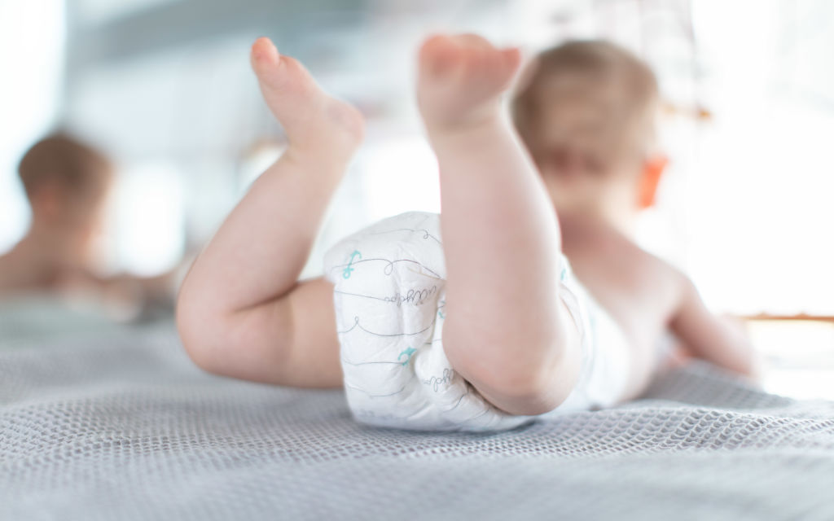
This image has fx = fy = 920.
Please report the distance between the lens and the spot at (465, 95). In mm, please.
Looks like 478 millimetres.
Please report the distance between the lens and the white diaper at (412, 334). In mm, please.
Looks like 592 millimetres.
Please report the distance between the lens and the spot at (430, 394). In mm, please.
Looks like 591 millimetres.
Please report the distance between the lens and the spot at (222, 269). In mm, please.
Looks like 647 millimetres.
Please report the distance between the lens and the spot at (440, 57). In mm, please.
Looks like 470 millimetres.
